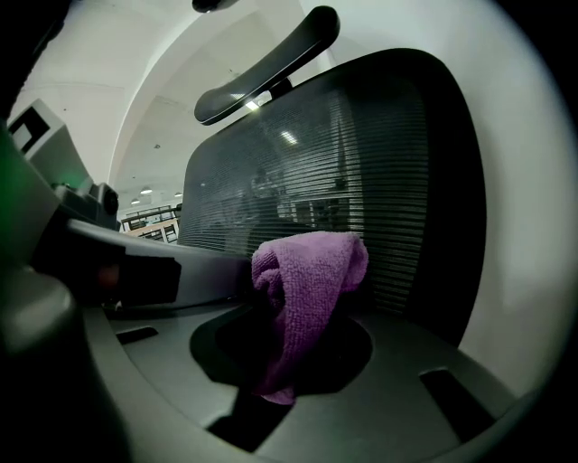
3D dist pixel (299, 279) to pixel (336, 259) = 2 centimeters
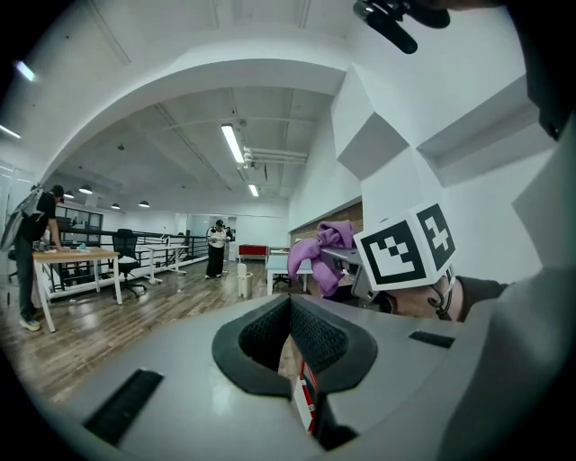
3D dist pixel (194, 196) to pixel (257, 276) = 409 centimeters
